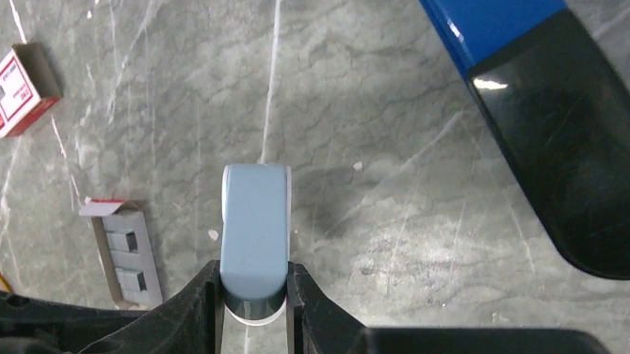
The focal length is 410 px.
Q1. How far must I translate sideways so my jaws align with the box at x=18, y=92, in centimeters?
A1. 16.2 cm to the left or so.

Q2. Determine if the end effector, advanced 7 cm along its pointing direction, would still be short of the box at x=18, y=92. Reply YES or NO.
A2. YES

